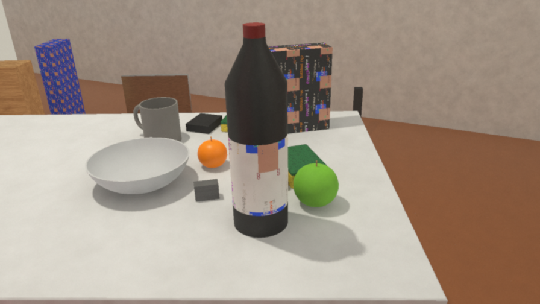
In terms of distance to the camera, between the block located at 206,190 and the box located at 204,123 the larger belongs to the box.
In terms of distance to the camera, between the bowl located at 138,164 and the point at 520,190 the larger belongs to the point at 520,190.
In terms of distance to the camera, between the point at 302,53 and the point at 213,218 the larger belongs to the point at 302,53.
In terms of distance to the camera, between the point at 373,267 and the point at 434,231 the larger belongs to the point at 434,231.
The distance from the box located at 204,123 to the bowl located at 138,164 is 23 cm.
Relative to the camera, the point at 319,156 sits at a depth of 92 cm.
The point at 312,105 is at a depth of 102 cm.
